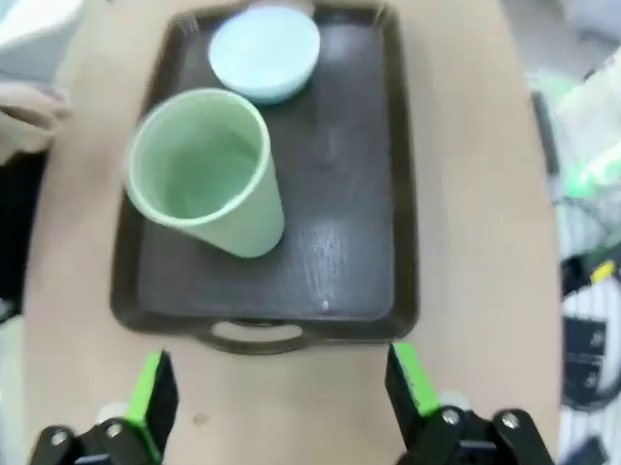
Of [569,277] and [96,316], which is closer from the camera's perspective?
[96,316]

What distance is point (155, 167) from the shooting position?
0.804ft

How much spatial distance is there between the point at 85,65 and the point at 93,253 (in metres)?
0.286

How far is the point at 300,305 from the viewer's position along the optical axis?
346 mm

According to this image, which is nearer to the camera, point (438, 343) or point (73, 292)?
point (438, 343)

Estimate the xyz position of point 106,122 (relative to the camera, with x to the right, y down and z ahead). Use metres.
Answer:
(-0.250, -0.138, 0.421)

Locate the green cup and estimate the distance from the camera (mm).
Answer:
[205, 171], 308 mm

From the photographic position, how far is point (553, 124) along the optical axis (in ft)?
1.734

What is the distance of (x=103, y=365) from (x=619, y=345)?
0.692 meters

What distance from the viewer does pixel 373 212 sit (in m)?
0.366

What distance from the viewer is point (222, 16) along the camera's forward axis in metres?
0.434

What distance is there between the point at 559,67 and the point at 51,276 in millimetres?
1958

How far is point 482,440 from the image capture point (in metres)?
0.088

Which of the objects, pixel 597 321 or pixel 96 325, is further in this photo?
pixel 597 321

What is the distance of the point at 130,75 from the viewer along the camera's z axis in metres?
0.439

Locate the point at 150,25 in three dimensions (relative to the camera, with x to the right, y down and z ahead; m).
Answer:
(-0.224, -0.295, 0.463)

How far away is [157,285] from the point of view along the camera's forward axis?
359mm

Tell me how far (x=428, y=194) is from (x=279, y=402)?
24.4cm
